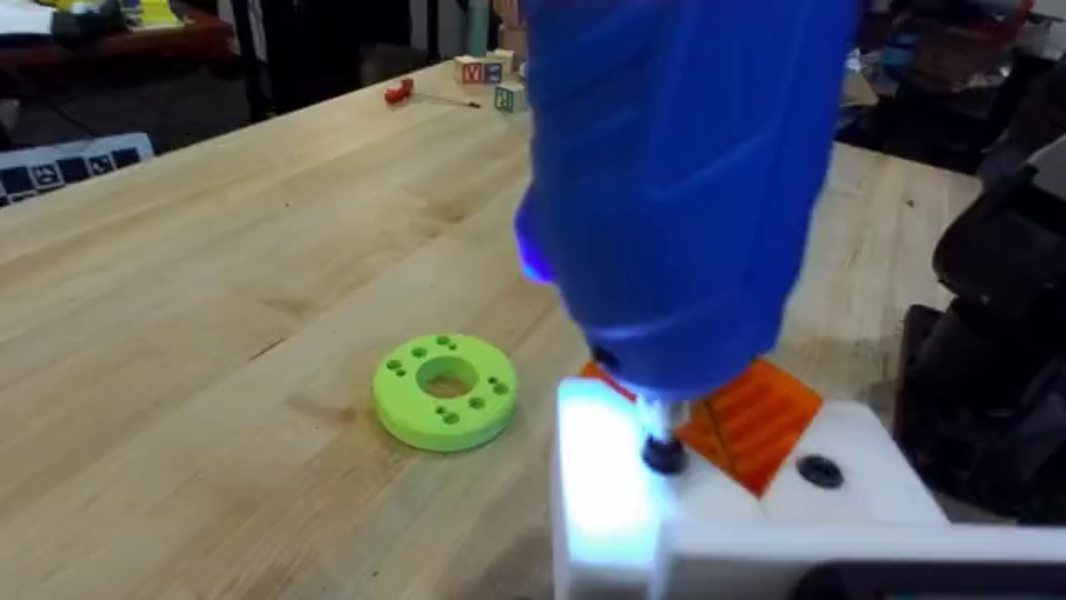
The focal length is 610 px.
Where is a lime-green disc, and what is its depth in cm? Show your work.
Location: (445, 380)
Edge pixels: (373, 392), (517, 392)
Apparent size = 517 − 373 = 144 px
Actual size ≈ 8.6 cm
Depth = focal length × actual size ÷ apparent size = 610 × 8.6 ÷ 144 = 36.4 cm
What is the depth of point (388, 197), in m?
0.598
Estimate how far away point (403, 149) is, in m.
0.693
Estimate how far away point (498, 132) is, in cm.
76.0
